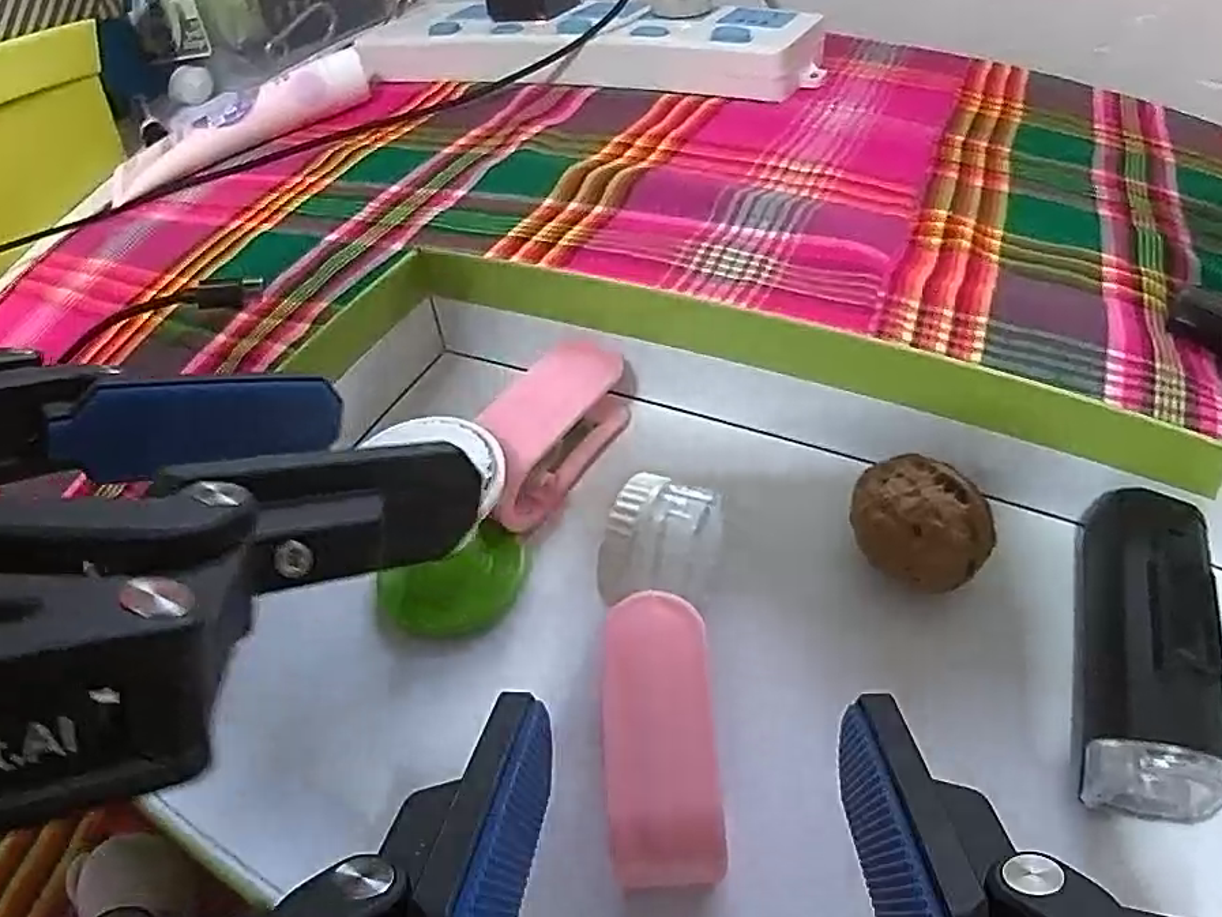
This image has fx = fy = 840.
Carrying the yellow box near <30, 111> to the pink clip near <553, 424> means a horizontal move to the right in the frame.
With the yellow box near <30, 111> as the reference, the brown walnut-like ball lies to the right in the picture.
the yellow box near <30, 111> is the destination; in depth from the camera, the pink clip goes farther
the depth move for the brown walnut-like ball to reach the yellow box near <30, 111>, relative to the camera, is farther
Sliding the yellow box near <30, 111> over to the brown walnut-like ball would move it in the image in this vertical direction: down.
The vertical direction in the picture that takes the yellow box near <30, 111> to the pink clip is down.
